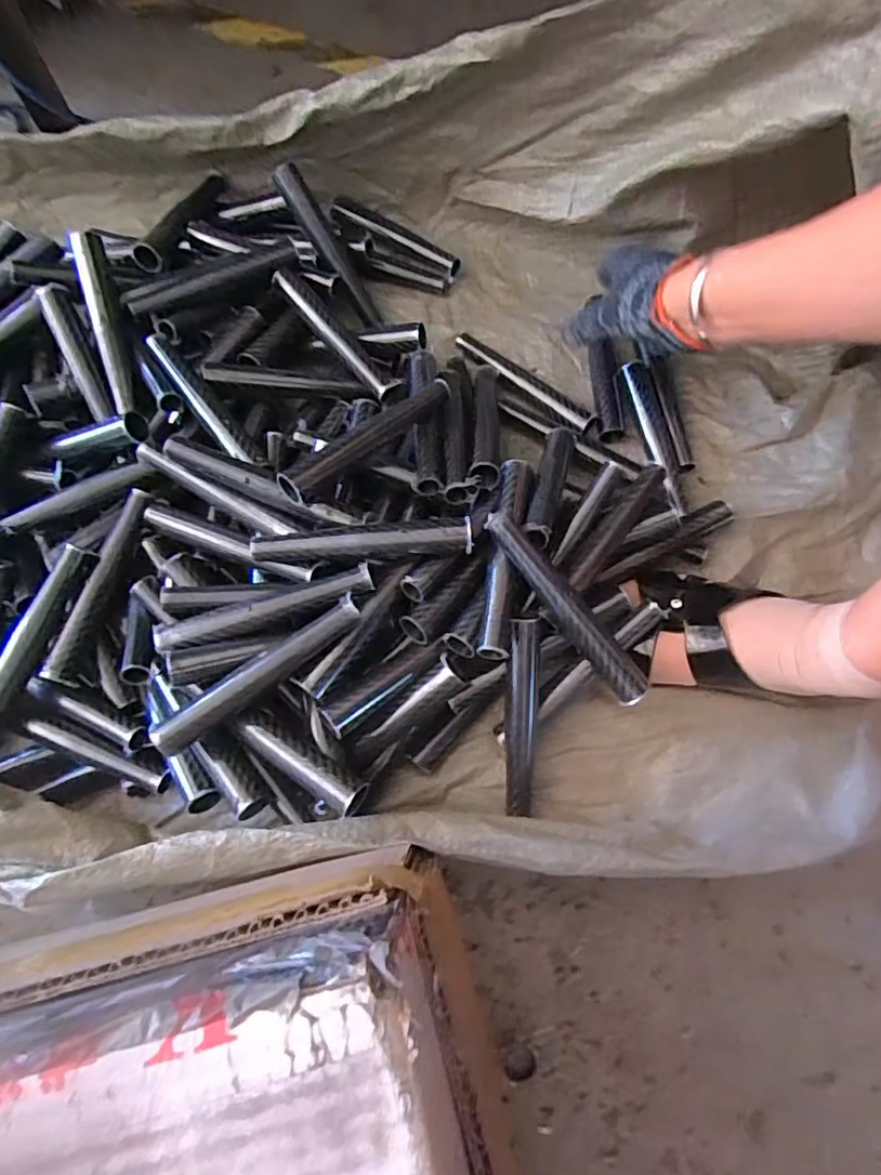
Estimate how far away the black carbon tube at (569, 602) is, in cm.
41.3
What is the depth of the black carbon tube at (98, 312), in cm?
48.6
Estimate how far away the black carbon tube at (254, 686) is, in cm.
39.3
